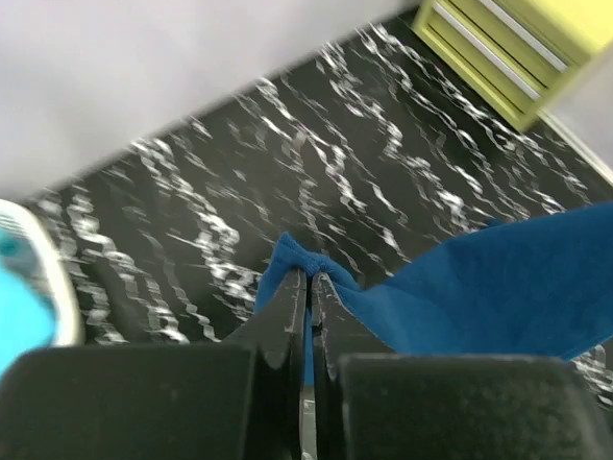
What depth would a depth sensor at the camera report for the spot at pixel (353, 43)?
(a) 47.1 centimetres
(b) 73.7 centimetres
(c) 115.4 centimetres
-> (b) 73.7 centimetres
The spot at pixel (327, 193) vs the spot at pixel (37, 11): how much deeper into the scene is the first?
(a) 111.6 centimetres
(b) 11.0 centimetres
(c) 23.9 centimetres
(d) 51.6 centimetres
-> (c) 23.9 centimetres
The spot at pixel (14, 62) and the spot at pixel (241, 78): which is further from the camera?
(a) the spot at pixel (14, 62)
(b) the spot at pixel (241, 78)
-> (b) the spot at pixel (241, 78)
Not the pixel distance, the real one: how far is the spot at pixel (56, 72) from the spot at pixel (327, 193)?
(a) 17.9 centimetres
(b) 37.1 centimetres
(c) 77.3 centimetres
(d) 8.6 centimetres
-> (b) 37.1 centimetres
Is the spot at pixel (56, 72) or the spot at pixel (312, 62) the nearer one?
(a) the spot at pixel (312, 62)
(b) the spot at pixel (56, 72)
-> (b) the spot at pixel (56, 72)
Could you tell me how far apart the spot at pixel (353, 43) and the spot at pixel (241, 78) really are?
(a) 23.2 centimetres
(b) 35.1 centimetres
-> (a) 23.2 centimetres
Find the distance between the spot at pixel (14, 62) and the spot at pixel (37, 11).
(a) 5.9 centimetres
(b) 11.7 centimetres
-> (a) 5.9 centimetres
